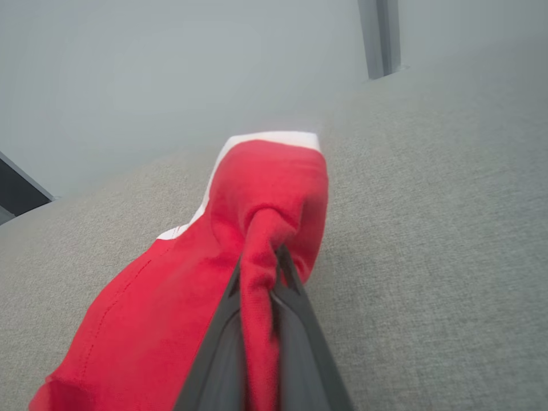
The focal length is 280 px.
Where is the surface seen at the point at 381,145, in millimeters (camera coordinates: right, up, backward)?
(90, 50, -247)

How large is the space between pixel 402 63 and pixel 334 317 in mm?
628

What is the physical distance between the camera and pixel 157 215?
0.948 feet

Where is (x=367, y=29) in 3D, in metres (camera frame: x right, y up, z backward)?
(0.180, 0.339, -0.576)

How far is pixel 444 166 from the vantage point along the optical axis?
0.206 meters

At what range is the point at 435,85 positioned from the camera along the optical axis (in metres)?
0.291

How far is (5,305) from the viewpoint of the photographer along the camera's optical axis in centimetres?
27.6

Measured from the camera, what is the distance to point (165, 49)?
584 millimetres

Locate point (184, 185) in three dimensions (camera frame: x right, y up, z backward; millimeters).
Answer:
(-101, 23, -316)

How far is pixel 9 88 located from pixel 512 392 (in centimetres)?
93.7

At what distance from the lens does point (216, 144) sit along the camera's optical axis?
37.5cm

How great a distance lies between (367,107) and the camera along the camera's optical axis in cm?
30.6

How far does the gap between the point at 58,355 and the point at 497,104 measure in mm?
406

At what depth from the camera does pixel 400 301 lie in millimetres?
149

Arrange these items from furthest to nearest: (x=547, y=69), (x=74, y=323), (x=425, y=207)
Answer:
(x=547, y=69) → (x=74, y=323) → (x=425, y=207)

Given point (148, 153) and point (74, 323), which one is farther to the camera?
point (148, 153)

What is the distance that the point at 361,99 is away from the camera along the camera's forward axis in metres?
0.325

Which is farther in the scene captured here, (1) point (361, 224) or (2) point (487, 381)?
(1) point (361, 224)

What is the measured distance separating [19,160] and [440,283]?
1.020 metres

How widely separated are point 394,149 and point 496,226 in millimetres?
99

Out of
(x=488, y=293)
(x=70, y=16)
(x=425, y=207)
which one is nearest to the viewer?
(x=488, y=293)

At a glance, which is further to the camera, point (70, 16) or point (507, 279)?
point (70, 16)

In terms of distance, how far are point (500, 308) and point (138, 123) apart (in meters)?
0.751
